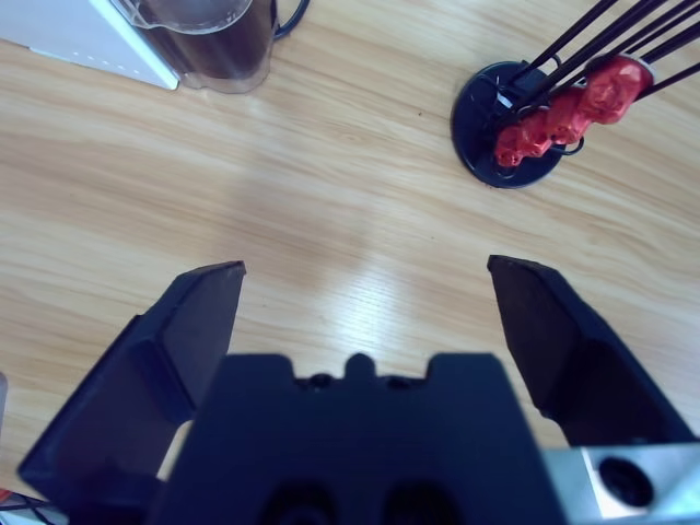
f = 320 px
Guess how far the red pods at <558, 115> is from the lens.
It's about 20 centimetres away.
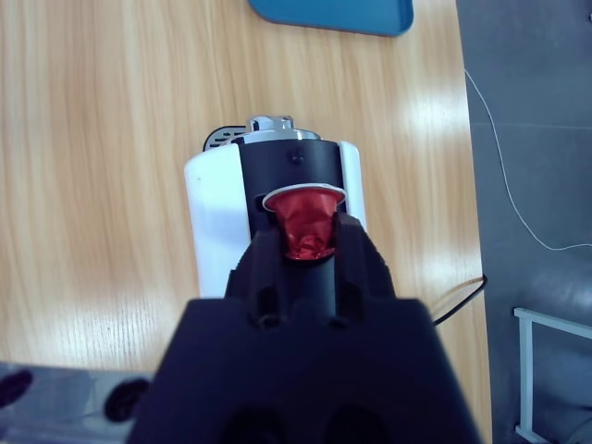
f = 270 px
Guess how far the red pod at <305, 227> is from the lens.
It's about 12 centimetres away.
